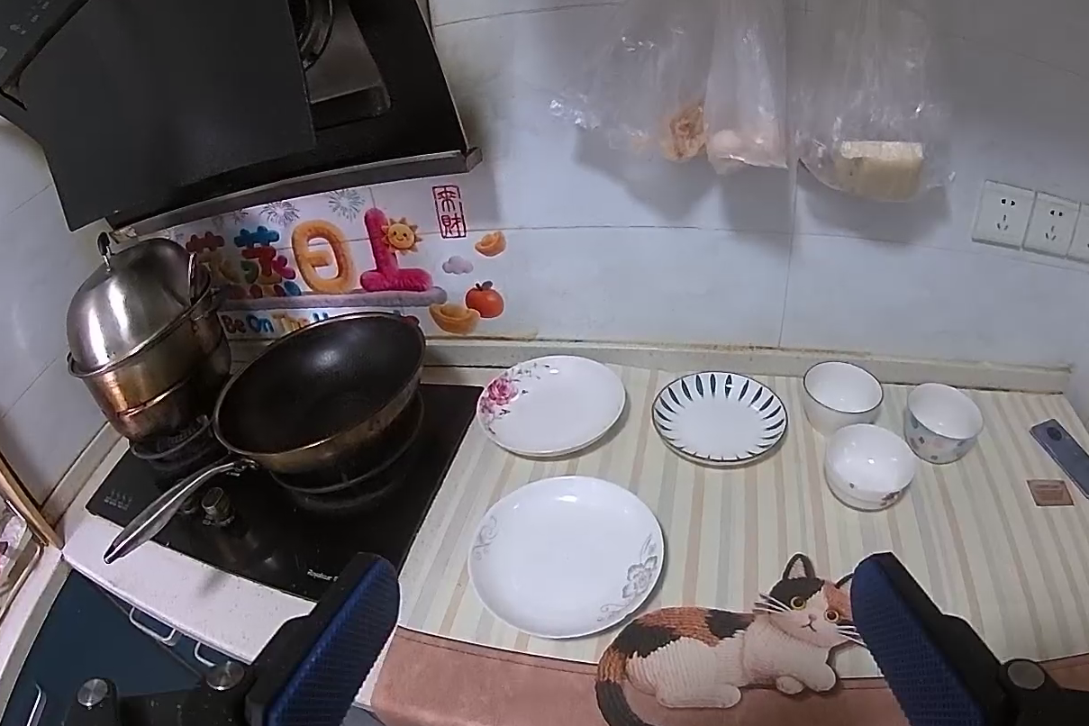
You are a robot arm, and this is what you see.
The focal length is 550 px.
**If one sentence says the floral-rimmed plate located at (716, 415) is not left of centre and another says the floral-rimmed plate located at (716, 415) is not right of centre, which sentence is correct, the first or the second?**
The first

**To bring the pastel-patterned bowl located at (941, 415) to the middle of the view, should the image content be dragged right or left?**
Left

